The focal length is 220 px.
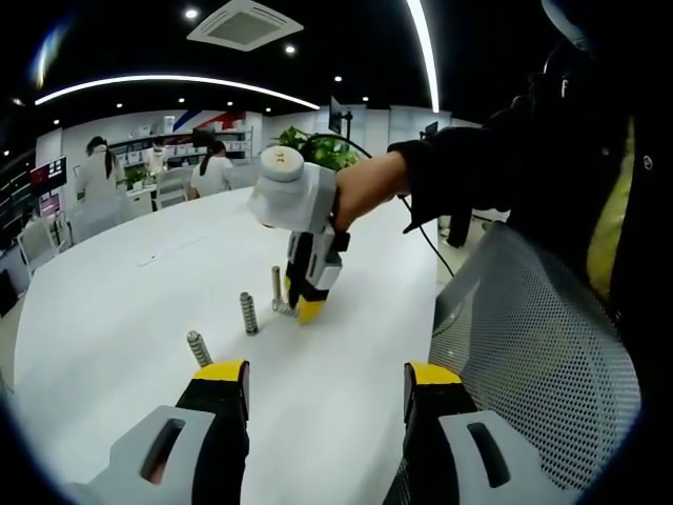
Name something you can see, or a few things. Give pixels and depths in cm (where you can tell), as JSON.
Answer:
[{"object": "mesh chair", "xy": [537, 347]}, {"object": "pins", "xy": [250, 311], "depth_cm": 24.0}]

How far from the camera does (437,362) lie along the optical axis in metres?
0.25

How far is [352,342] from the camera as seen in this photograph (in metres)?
0.26

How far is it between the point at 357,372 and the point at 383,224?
1.860 feet

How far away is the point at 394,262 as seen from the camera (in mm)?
460

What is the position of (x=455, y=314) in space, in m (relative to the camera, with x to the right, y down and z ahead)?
(0.187, 0.078, 0.292)

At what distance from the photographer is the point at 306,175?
0.587 feet

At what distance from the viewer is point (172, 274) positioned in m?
0.36

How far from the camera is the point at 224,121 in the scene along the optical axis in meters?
4.62

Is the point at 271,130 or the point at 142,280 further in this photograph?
the point at 271,130

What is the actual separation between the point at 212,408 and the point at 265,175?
0.16 meters

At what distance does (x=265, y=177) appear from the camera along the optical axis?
166mm

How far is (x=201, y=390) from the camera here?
0.07m

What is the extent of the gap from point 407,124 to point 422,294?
5.44m

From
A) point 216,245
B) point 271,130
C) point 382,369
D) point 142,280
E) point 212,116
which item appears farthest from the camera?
point 271,130

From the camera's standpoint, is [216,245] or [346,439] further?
[216,245]

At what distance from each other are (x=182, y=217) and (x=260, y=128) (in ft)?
20.75

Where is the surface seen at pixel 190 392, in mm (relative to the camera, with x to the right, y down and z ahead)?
(-58, 54, 66)
